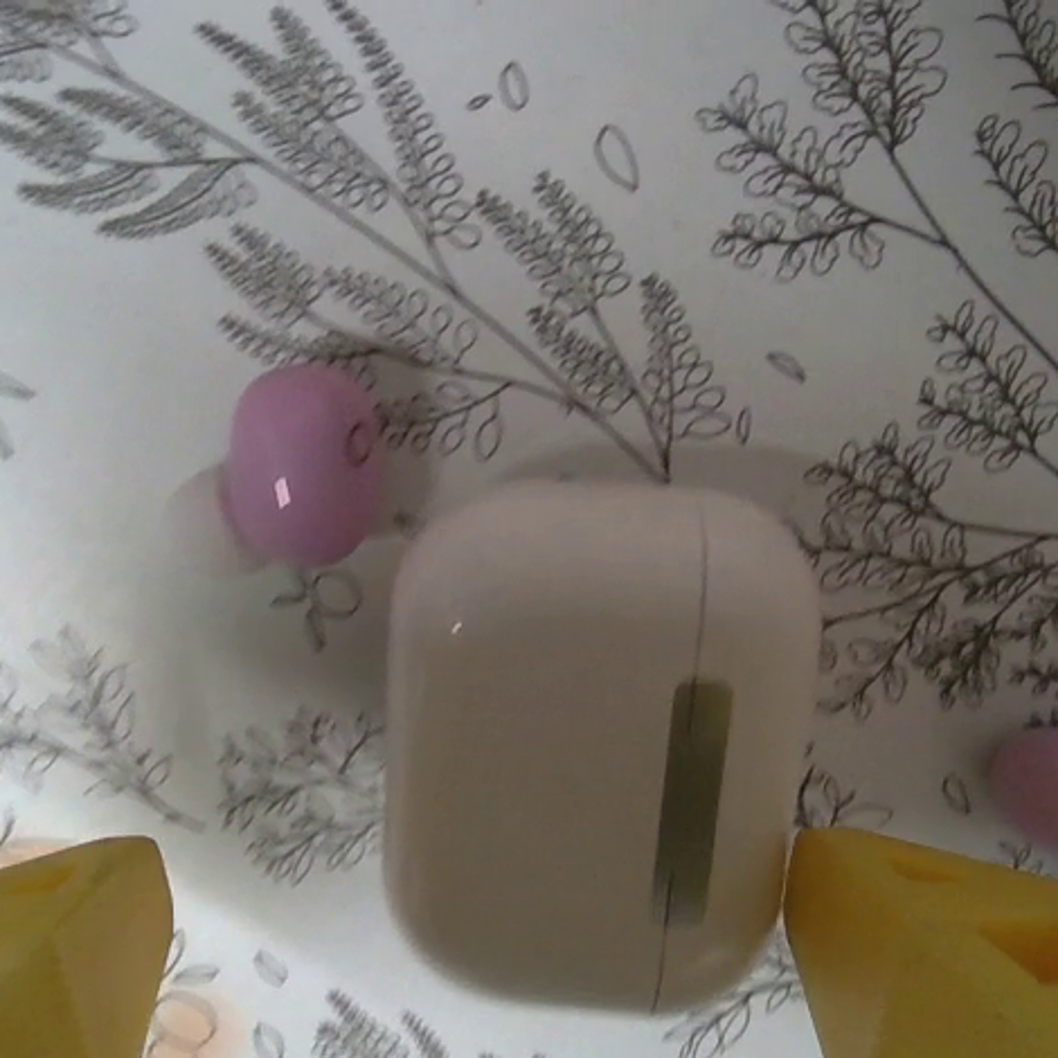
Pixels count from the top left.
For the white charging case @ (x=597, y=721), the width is 4.2 centimetres.
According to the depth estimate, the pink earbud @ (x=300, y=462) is 8.8 centimetres from the camera.
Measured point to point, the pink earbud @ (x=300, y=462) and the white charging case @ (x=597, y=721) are 3.9 centimetres apart.
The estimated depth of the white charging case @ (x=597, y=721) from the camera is 8.5 centimetres.
